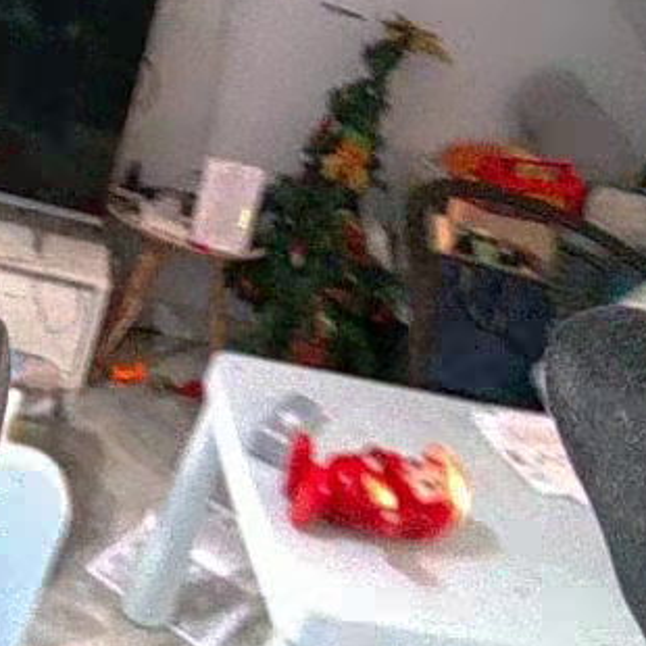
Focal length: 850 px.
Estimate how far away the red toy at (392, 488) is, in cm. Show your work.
Physical size ≈ 17.7 cm
Endpoints: (286, 479), (469, 496)
Size in pixels = √((469 − 286)² + (496 − 479)²) = 184 px
Depth = focal length × physical size ÷ size in pixels = 850 × 17.7 ÷ 184 = 81.8 cm
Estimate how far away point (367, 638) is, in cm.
71.0
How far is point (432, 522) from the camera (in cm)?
79.2
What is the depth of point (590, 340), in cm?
9.6
